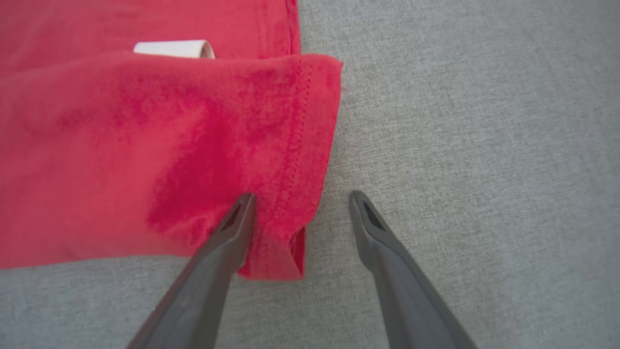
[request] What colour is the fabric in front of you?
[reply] Bright red.
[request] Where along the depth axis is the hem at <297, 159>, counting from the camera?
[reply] 9.8 centimetres
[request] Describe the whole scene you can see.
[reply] A piece of red cloth, partly folded over, lies on a plain grey surface, with a small white tag or strip showing near its top. Two dark gripper fingers reach in from the bottom, with the left one against the cloth and the right one over the bare surface.
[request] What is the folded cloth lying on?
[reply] The cloth is lying on a grey, fabric-like surface.
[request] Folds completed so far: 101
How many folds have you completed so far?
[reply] I have completed 101 folds so far.
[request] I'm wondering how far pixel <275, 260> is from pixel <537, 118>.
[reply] 14.1 centimetres
